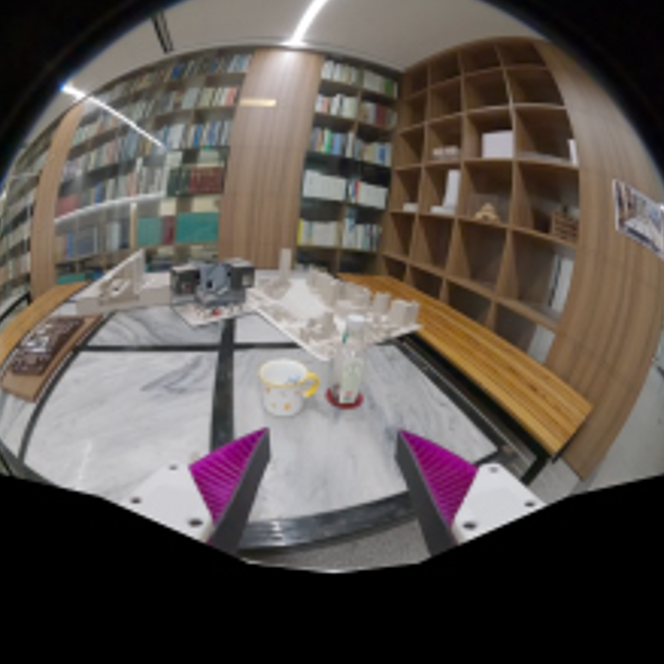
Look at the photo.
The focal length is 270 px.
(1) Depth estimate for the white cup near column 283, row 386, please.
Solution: 496 millimetres.
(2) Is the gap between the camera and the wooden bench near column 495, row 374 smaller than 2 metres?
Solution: Yes.
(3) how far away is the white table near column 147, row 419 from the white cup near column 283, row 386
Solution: 319 millimetres.
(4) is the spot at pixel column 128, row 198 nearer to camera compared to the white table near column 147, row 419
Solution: No.
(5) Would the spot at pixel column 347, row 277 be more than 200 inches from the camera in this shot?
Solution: No.
